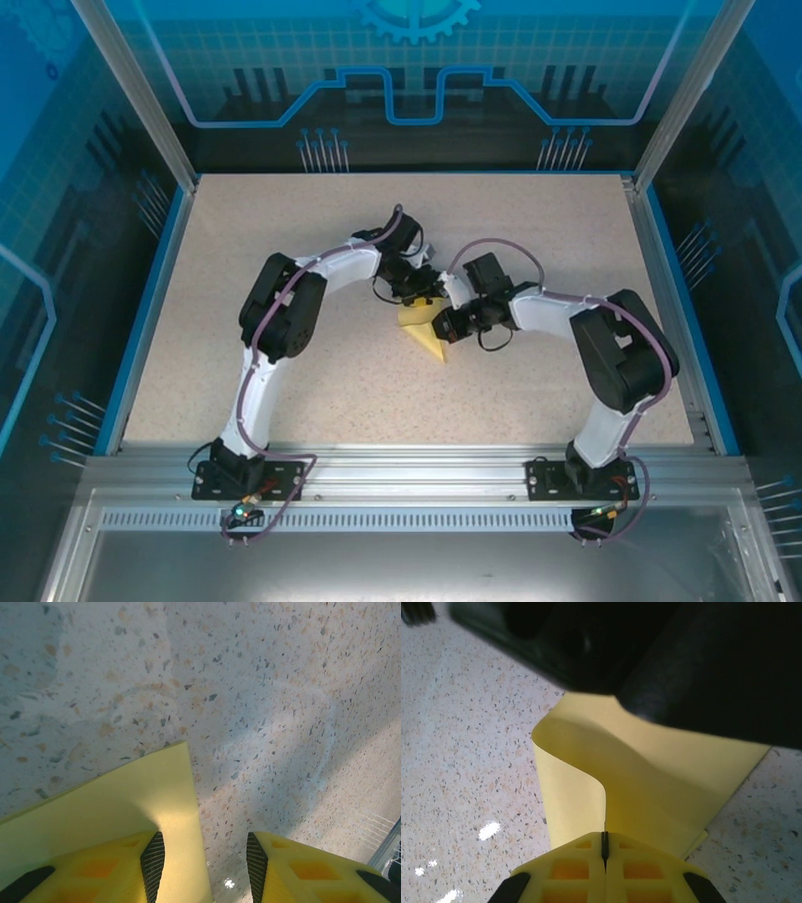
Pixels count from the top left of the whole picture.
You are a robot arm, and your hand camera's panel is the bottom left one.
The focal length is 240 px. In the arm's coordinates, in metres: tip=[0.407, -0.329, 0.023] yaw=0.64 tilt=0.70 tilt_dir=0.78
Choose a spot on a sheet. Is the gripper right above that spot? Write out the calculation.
Sheet: pixel (125, 803)
Where the gripper would land: (187, 827)
Gap right in the picture ≈ -0.024 m
Gap up in the picture ≈ 0.023 m
Picture right, in the arm's axes = (cos(yaw), sin(yaw)) = (cos(0.64), sin(0.64)) = (0.802, 0.597)
Picture up, in the arm's axes = (-sin(yaw), cos(yaw)) = (-0.597, 0.802)
Move = gap right × picture right + gap up × picture up = -0.024 × (0.802, 0.597) + 0.023 × (-0.597, 0.802) = (-0.033, 0.004) m
Goal = tip + move = (0.407, -0.329) + (-0.033, 0.004) = (0.374, -0.325) m
Length of the move = √((-0.033)² + 0.004²) = 0.033 m
Lined up (within 0.02 m)? 0.033 ≥ 0.02, so no
